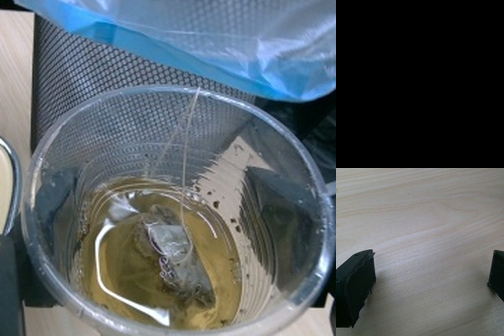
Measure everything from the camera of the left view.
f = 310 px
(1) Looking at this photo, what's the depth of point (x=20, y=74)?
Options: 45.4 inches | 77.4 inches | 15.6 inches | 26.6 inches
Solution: 15.6 inches
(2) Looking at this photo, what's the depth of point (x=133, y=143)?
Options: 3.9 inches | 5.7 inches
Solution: 5.7 inches
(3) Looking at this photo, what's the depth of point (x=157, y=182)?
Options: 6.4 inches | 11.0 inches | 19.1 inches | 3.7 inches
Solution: 6.4 inches
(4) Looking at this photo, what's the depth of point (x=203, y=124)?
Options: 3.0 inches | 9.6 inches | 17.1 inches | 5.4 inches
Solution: 5.4 inches
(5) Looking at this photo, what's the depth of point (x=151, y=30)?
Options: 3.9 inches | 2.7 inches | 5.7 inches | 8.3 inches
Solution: 5.7 inches
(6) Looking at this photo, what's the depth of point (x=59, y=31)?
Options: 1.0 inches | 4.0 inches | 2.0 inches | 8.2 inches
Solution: 8.2 inches
